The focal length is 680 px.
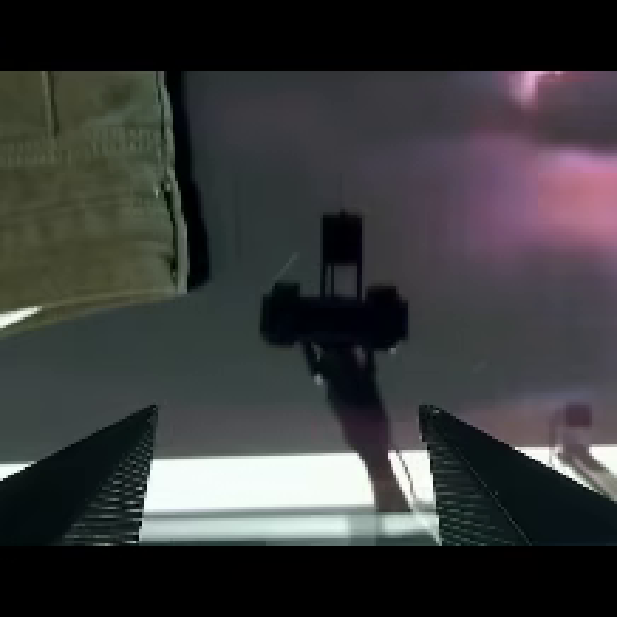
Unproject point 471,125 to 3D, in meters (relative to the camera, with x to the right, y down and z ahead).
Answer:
(0.079, -0.089, 0.334)

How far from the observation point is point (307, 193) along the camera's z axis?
0.34 meters

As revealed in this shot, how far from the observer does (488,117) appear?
33.3cm

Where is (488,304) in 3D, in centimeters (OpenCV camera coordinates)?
(9.0, -0.2, 34.4)

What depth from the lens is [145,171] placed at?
30.9cm

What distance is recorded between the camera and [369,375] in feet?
1.16

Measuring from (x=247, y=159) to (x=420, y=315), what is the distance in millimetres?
118

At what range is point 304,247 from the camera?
1.143 feet

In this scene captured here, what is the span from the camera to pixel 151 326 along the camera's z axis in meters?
0.36

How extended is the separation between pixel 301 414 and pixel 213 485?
63mm

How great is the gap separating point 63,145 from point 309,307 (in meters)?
0.14

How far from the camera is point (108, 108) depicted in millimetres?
304

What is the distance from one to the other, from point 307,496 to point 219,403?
0.07 metres

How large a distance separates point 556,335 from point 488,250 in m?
0.06

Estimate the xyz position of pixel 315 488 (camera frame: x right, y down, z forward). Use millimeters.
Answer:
(4, 96, 363)

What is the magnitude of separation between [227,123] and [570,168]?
0.555 ft

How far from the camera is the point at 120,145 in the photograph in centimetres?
30.5

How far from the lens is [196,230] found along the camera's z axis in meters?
0.35
